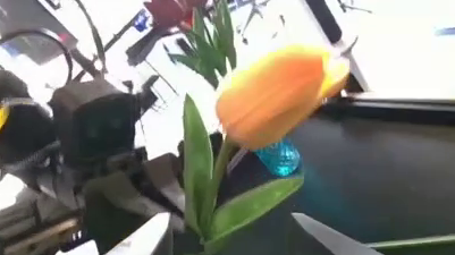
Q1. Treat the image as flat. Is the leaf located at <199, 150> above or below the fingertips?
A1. above

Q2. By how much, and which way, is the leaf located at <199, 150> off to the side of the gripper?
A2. left 1.2 cm

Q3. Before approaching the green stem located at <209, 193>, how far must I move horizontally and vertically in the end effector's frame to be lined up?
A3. left 0.7 cm; down 2.4 cm

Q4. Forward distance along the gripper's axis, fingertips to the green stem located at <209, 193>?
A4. about 7.7 cm

